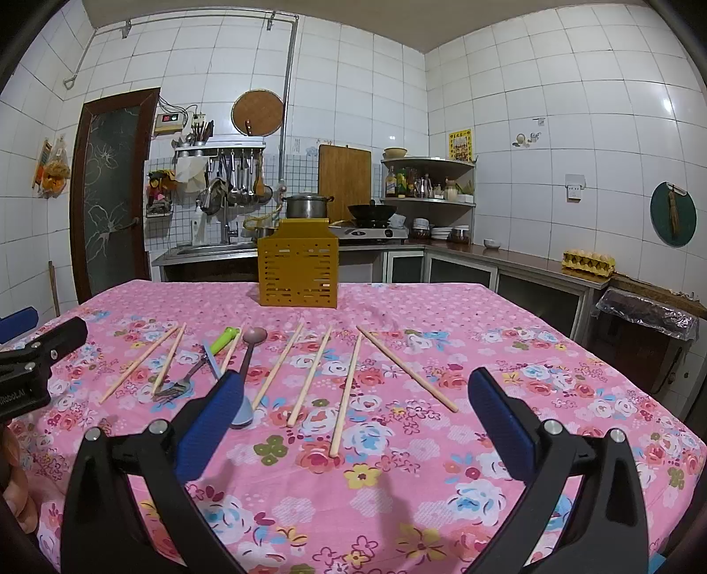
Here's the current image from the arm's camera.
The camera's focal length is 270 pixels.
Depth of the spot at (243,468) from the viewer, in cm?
Looks like 15.5 cm.
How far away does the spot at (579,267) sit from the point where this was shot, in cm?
Looks like 101.6 cm.
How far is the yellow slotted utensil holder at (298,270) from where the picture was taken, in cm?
49.6 cm from the camera.
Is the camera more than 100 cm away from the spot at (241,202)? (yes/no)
Yes
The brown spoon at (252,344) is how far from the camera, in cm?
33.5 cm.
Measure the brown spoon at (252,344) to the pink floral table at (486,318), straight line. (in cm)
Close to 40.2 cm.
